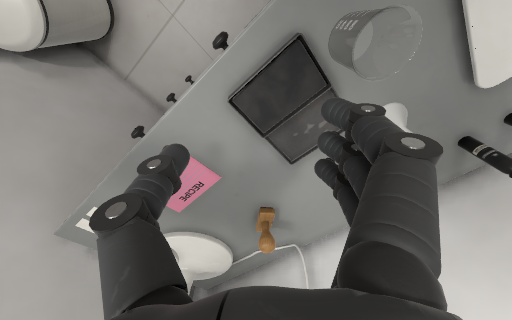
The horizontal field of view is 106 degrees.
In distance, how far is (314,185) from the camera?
13.88 inches

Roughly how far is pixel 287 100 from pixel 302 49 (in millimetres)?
57

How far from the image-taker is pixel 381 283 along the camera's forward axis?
36 mm

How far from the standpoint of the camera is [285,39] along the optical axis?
0.708ft

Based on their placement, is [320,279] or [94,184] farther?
[94,184]

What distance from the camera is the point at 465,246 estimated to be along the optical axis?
0.297 metres

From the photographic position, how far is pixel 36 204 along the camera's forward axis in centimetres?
46.5

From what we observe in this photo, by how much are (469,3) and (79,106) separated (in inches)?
38.53

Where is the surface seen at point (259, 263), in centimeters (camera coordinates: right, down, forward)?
(0.9, 27.6, 51.7)

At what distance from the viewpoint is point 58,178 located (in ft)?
1.728

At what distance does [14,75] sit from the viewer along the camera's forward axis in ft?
1.915

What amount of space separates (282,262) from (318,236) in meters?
0.119

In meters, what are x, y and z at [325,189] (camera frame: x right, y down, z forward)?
(0.129, 0.055, 0.360)

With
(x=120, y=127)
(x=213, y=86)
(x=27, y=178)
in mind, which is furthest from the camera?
(x=120, y=127)

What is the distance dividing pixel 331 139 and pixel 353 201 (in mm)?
39

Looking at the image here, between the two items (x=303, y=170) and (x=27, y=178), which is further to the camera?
(x=27, y=178)

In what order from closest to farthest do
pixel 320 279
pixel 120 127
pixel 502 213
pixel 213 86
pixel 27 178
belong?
pixel 213 86, pixel 502 213, pixel 320 279, pixel 27 178, pixel 120 127

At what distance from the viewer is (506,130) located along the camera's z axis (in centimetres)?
29.8

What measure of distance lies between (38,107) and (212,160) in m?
0.669

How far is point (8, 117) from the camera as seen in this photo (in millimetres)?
516

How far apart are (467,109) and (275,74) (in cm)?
28.3

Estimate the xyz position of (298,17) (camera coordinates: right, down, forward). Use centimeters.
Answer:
(4.5, -15.0, 20.5)

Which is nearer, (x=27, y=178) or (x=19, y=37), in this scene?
(x=27, y=178)
